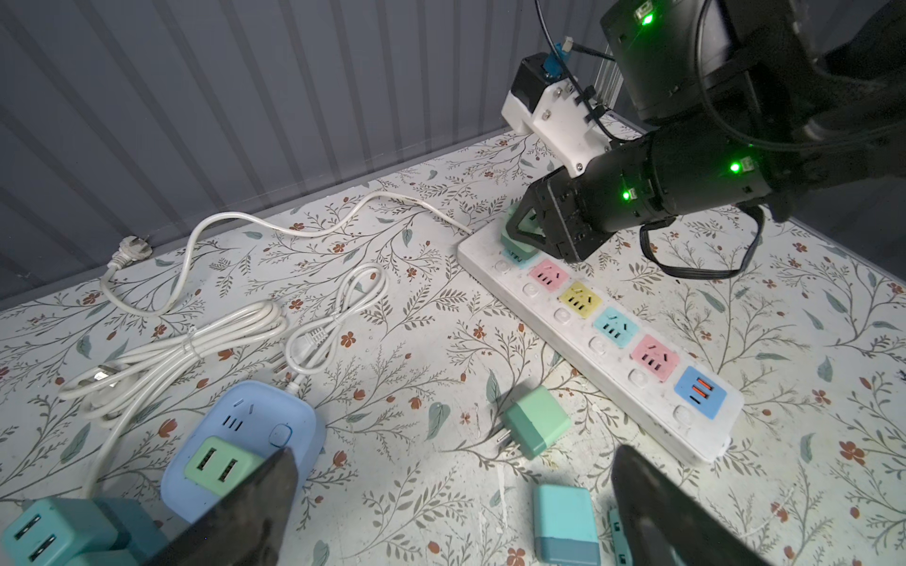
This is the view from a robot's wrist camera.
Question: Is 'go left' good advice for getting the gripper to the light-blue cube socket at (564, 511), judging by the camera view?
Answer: no

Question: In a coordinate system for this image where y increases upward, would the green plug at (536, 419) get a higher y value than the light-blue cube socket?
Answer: yes

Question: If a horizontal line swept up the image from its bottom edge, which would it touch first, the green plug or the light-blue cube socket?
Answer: the light-blue cube socket

